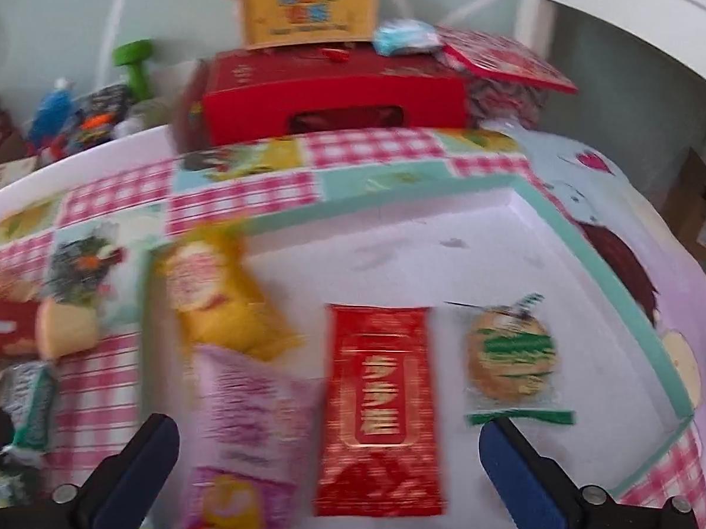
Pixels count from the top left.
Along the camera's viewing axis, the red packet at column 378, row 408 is 17.1 cm out.
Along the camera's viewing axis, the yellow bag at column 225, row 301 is 17.3 cm out.
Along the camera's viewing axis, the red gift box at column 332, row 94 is 38.2 cm out.
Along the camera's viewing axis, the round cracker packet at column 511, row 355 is 17.1 cm out.
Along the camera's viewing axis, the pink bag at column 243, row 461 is 13.2 cm out.
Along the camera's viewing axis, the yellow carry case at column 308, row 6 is 39.7 cm out.
